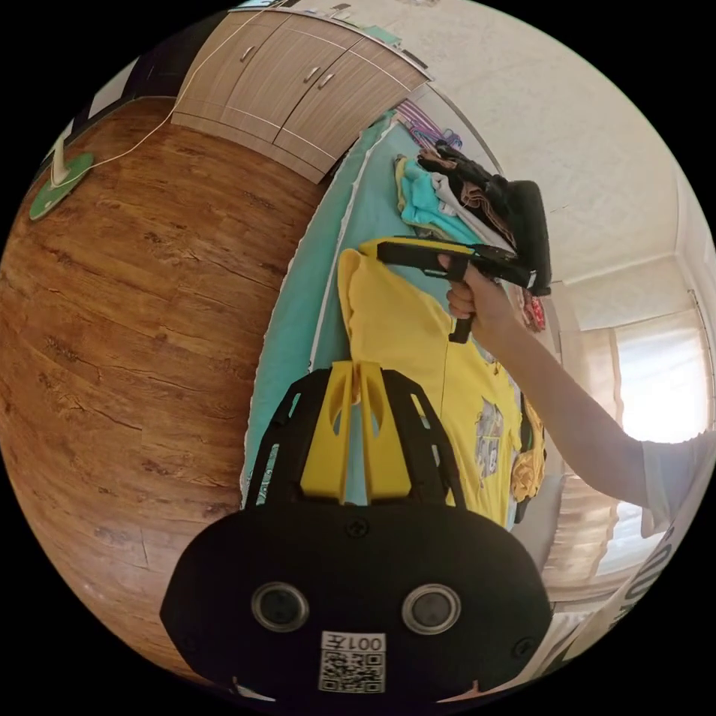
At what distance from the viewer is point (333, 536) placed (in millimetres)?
43

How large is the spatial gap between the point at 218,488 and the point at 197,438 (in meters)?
0.195

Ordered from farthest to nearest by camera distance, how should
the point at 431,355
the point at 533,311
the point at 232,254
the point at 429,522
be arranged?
1. the point at 533,311
2. the point at 232,254
3. the point at 431,355
4. the point at 429,522

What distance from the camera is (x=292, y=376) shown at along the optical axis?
22.6 centimetres

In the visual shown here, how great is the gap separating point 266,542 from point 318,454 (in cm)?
3.6

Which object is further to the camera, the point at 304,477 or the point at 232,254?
the point at 232,254

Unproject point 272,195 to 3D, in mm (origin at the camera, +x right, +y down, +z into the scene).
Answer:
(-479, -903, 920)

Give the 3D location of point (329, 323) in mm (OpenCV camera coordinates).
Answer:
(-33, -39, 237)

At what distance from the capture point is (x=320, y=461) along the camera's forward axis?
6.9cm

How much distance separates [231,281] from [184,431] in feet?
1.964

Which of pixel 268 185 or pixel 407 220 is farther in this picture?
pixel 268 185

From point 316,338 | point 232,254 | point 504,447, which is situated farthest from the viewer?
point 232,254

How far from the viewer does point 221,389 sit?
2.182 feet

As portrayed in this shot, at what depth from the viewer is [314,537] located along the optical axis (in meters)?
0.042

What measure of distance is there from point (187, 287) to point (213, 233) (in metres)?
0.292

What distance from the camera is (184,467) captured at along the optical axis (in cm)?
51.4

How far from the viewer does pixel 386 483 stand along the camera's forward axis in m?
0.062

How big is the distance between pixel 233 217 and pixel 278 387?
102.0 cm

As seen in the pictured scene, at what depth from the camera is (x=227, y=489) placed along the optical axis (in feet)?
1.923

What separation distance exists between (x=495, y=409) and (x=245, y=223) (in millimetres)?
1257

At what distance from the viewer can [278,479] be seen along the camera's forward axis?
0.061m

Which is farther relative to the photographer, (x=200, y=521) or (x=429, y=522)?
(x=200, y=521)

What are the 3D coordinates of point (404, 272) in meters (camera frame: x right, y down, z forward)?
(0.078, -0.146, 0.338)
